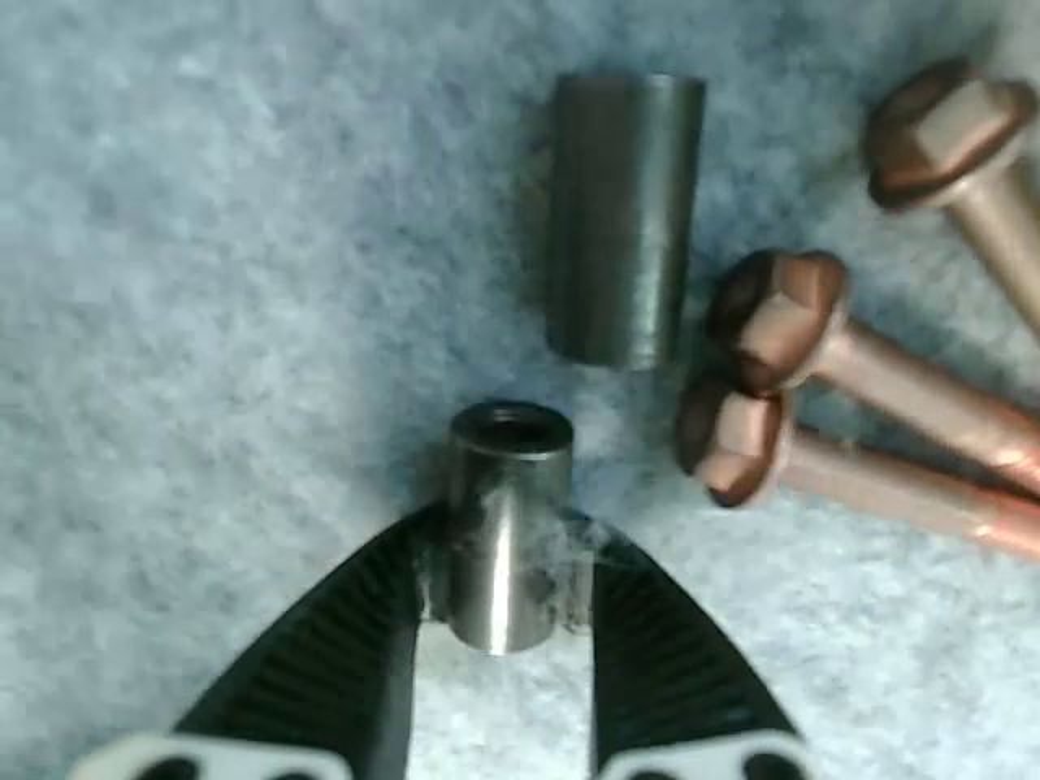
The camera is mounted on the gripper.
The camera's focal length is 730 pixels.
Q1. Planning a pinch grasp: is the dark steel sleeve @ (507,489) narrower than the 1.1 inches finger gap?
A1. Yes

